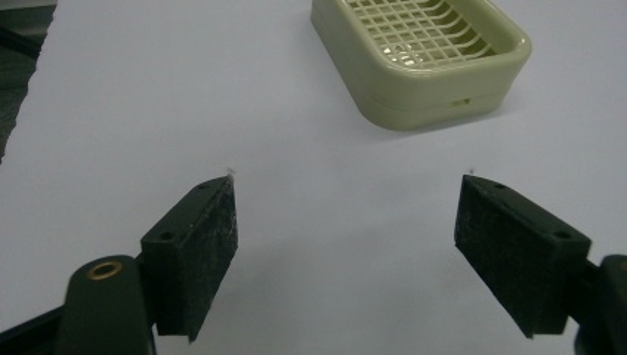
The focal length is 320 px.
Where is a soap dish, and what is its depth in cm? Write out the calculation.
Position in the image: (429, 55)
Edges: (336, 65), (522, 65)
Size in pixels = 522 - 336 = 186 px
Actual size ~ 9.3 cm
Distance from the camera = focal length * actual size / size in pixels = 320 * 9.3 / 186 = 16.0 cm
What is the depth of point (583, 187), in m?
0.149
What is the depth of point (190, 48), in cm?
19.4
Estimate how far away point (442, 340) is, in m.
0.109
